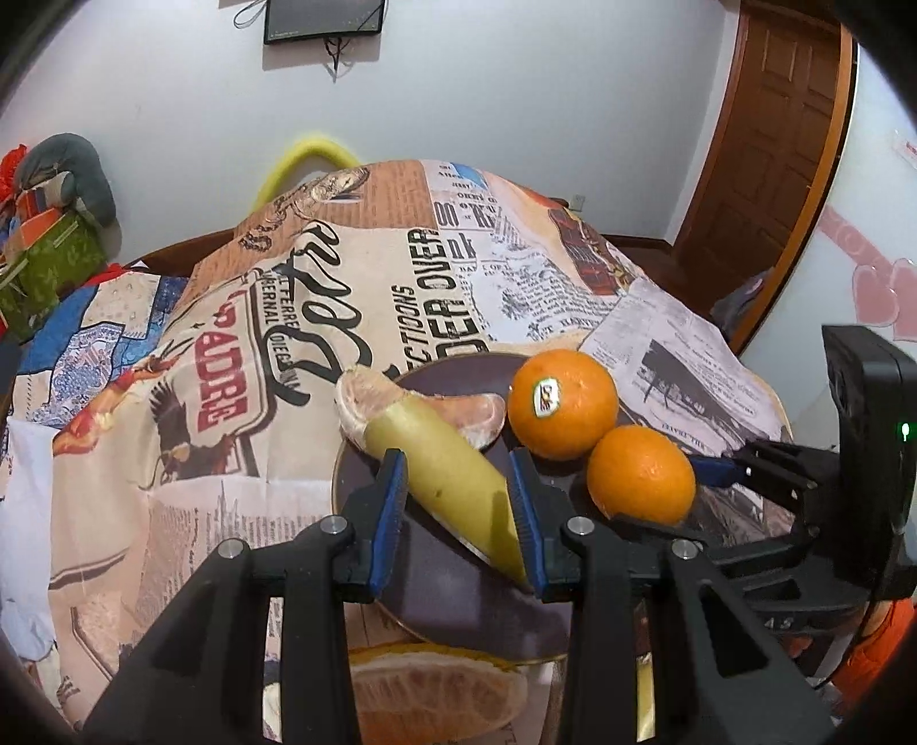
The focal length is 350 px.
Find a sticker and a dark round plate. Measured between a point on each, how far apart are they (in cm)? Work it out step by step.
Sticker: at (545, 399), depth ≈ 18.1 cm
Dark round plate: at (444, 593), depth ≈ 14.2 cm
Difference across the image ≈ 10.4 cm
Depth difference = 18.1 − 14.2 = 3.9 cm
Straight-line distance = √(difference across the image² + depth difference²) = √(10.4² + 3.9²) = 11.1 cm
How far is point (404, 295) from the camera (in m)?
0.334
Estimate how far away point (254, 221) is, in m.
0.480
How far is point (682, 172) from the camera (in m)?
1.616
